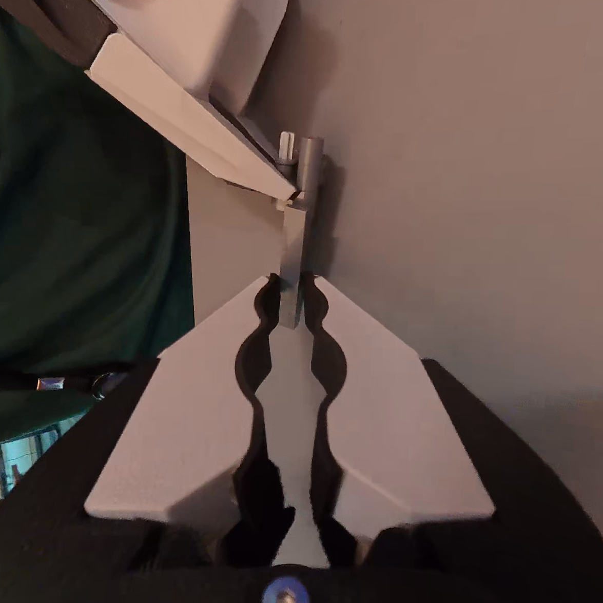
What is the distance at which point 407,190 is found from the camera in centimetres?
13.0

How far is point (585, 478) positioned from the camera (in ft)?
0.334

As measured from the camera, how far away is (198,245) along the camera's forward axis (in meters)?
0.234

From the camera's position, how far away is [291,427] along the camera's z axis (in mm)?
191

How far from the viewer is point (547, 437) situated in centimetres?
10.8

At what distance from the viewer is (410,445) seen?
7.4 cm

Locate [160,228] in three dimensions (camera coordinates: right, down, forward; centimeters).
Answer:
(-8.7, -4.4, 25.4)

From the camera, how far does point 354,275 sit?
0.150m

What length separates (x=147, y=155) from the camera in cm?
24.7

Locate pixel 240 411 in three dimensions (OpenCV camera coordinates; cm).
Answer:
(-1.2, 2.2, 7.9)

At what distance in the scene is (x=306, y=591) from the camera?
1.97 inches

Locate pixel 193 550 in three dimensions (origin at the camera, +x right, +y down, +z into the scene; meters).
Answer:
(-0.015, 0.035, 0.056)
